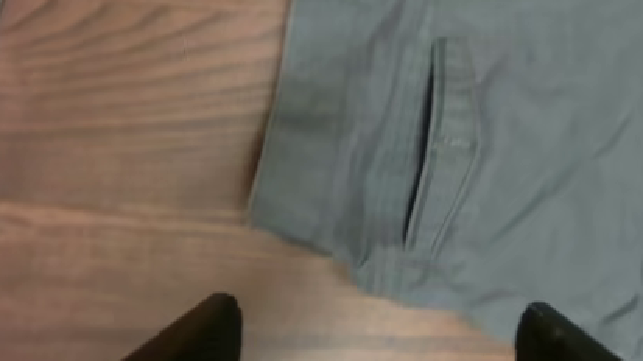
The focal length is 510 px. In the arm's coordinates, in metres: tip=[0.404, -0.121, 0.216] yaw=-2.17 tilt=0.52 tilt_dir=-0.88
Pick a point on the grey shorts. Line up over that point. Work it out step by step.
Grey shorts: at (573, 133)
Spot straight below the gripper: (329, 220)
Error right in the picture ≈ 0.150 m
Error up in the picture ≈ 0.050 m
Picture right, in the arm's axes = (cos(yaw), sin(yaw)) = (cos(-2.17), sin(-2.17)) = (-0.564, -0.826)
Picture up, in the arm's axes = (-sin(yaw), cos(yaw)) = (0.826, -0.564)
Move = error right × picture right + error up × picture up = 0.150 × (-0.564, -0.826) + 0.050 × (0.826, -0.564) = (-0.043, -0.152) m
New position = tip + move = (0.404, -0.121) + (-0.043, -0.152) = (0.361, -0.273) m
Length of the move = √((-0.043)² + (-0.152)²) = 0.158 m
Lined up before moving (within 0.02 m)? 0.158 ≥ 0.02, so no
